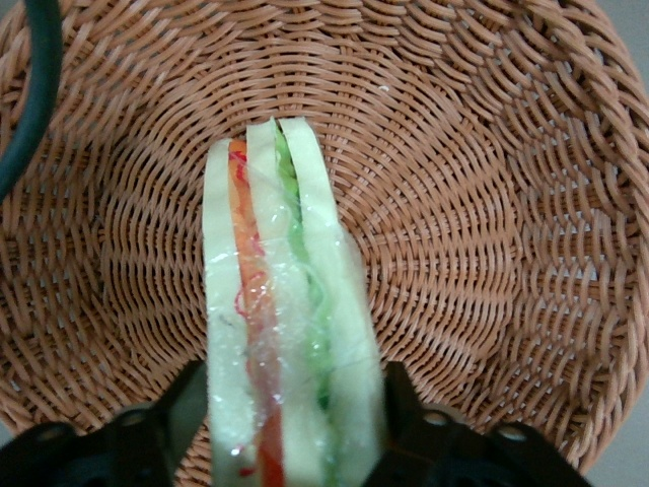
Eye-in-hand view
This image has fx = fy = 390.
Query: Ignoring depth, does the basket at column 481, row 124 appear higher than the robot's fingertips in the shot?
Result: yes
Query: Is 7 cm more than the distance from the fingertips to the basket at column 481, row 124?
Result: no
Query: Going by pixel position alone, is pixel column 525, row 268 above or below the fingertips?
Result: above
